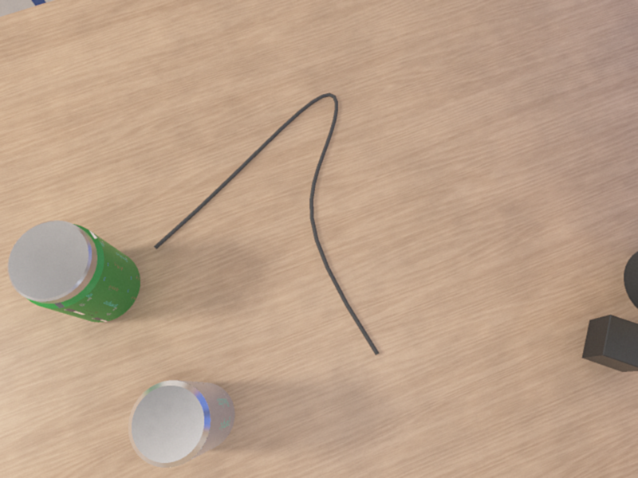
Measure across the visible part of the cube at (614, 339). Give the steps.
Real size ≈ 5.1 cm
Endpoints: (609, 366), (619, 318)
Size in pixels = sqrt((619 - 609)^2 + (366 - 318)^2) = 49 px
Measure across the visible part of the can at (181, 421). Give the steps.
Real size ≈ 6.4 cm
Endpoints: (162, 383), (198, 455)
Size in pixels = sqrt((198 - 162)^2 + (455 - 383)^2) = 80 px
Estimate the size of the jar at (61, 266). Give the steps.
Real size ≈ 13.0 cm
Endpoints: (10, 251), (138, 289)
Size in pixels = sqrt((138 - 10)^2 + (289 - 251)^2) = 134 px
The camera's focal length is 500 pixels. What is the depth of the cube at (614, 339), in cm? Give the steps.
Depth = focal length * real size / size in pixels = 500 * 5.1 / 49 = 52.0 cm
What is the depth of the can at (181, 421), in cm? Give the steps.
Depth = focal length * real size / size in pixels = 500 * 6.4 / 80 = 40.0 cm
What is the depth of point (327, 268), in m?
0.551
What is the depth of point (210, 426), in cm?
39.8
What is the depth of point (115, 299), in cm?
49.7
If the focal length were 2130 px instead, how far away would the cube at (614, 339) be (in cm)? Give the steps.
Depth = focal length * real size / size in pixels = 2130 * 5.1 / 49 = 221.7 cm
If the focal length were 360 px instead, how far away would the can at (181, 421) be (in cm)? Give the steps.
Depth = focal length * real size / size in pixels = 360 * 6.4 / 80 = 28.8 cm
